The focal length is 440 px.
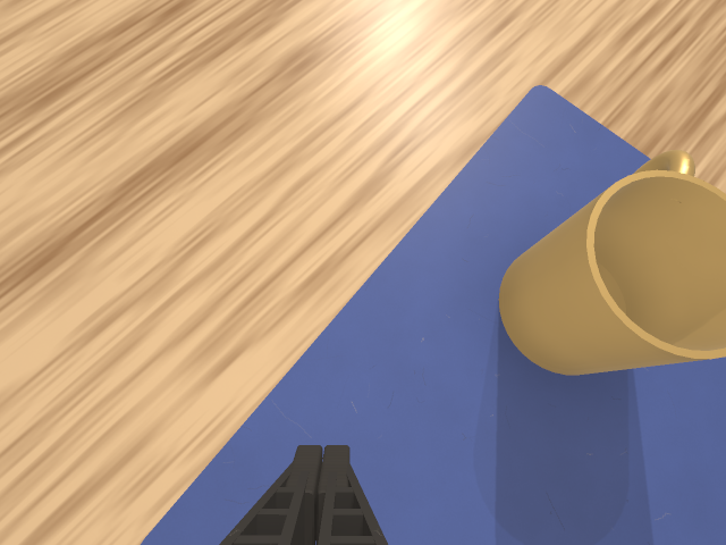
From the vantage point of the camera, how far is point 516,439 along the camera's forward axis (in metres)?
0.232

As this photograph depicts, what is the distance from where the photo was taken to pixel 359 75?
292 mm

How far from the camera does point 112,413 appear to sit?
0.220m

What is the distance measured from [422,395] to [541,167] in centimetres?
16.4

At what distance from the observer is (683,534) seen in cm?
22.6

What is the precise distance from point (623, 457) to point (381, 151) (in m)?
0.219

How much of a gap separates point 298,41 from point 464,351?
0.749 ft

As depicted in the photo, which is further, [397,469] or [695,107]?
[695,107]

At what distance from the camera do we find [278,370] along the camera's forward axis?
0.233 m

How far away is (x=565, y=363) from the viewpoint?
221mm

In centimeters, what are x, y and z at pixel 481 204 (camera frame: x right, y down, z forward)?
(7.3, -4.1, 27.1)

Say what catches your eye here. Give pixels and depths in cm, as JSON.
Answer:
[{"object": "mug", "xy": [639, 267], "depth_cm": 23.8}]

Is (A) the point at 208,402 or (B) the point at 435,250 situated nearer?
(A) the point at 208,402

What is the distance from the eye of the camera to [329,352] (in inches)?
9.33

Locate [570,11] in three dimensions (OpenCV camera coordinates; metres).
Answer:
(0.153, -0.192, 0.324)

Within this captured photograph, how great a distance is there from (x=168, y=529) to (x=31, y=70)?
278mm

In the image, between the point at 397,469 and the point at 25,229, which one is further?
the point at 25,229

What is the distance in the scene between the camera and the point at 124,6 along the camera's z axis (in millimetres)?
292
